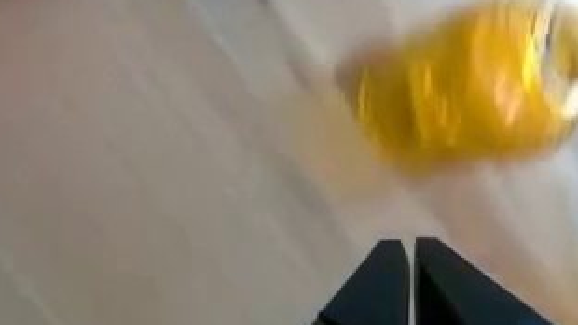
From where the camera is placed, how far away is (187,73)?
19.2cm

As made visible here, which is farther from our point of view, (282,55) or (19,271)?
(282,55)

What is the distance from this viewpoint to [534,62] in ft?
0.601

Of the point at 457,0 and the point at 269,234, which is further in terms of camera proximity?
the point at 457,0

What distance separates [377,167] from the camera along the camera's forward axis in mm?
265

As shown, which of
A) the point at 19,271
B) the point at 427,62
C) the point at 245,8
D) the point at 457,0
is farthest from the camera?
the point at 457,0

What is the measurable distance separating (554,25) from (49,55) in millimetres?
154

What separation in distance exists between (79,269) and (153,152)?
39mm

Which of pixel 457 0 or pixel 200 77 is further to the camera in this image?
pixel 457 0

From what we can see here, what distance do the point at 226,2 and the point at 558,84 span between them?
13.2 cm

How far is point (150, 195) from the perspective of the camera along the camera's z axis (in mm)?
184

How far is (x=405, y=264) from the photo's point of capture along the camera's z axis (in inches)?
3.58

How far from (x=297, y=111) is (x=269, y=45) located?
2.9 centimetres

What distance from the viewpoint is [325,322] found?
7.2 cm

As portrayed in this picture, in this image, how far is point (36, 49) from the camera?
0.177 meters

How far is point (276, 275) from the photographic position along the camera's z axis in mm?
196

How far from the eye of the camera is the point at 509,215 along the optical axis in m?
0.289

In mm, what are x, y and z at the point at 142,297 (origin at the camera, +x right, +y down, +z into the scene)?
(-42, 39, 181)

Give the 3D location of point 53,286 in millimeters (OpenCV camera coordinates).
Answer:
(-64, 34, 173)

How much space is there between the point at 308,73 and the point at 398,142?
4.8cm

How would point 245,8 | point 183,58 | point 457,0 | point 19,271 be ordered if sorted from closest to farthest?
point 19,271
point 183,58
point 245,8
point 457,0

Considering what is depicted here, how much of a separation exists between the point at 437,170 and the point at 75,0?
0.551ft

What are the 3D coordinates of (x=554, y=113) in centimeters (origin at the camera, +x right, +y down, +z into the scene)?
(8.6, -1.6, 18.7)
